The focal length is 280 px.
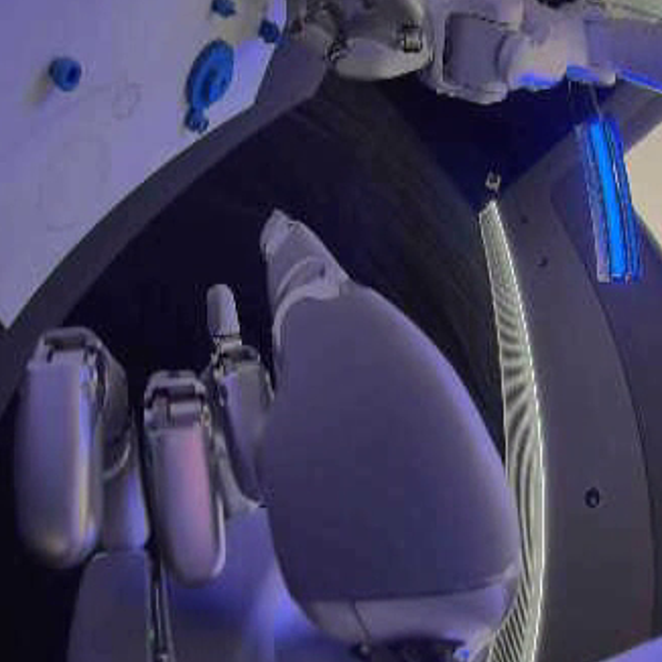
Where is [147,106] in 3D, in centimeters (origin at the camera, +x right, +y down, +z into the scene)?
(-14.6, -15.2, 16.5)

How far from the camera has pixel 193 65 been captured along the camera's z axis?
18.5 cm

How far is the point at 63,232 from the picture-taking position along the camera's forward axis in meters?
0.145

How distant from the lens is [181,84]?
0.188 m

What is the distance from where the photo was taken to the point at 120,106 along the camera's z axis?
0.449 feet

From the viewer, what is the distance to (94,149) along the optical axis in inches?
5.33

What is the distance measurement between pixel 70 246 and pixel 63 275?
36 mm

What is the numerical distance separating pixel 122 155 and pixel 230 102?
0.183 meters

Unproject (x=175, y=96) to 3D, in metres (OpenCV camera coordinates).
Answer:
(-0.137, -0.176, 0.191)

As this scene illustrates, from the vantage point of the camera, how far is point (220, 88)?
0.221 metres

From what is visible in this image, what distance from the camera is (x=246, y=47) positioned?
243mm

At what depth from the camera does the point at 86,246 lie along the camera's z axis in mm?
194

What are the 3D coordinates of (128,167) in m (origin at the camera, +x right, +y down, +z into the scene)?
(-0.179, -0.123, 0.190)

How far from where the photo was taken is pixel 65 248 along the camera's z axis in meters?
0.156
